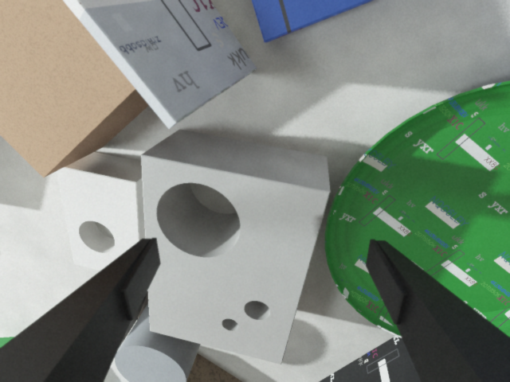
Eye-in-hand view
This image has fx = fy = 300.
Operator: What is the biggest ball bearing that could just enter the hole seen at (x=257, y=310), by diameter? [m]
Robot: 0.016
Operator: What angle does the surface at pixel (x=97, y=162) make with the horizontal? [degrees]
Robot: 90
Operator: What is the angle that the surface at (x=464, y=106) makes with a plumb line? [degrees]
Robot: 57
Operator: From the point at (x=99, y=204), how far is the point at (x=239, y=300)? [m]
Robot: 0.110
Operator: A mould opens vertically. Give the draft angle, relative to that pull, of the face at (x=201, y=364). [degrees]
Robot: 0
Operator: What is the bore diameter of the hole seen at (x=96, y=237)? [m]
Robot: 0.027
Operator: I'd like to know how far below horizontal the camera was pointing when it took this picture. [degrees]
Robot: 61
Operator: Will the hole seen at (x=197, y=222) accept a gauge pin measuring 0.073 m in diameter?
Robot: no
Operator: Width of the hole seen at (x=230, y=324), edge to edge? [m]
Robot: 0.011
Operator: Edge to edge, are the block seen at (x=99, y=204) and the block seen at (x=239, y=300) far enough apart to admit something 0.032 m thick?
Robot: no
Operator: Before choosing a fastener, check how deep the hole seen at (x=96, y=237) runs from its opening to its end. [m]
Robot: 0.017
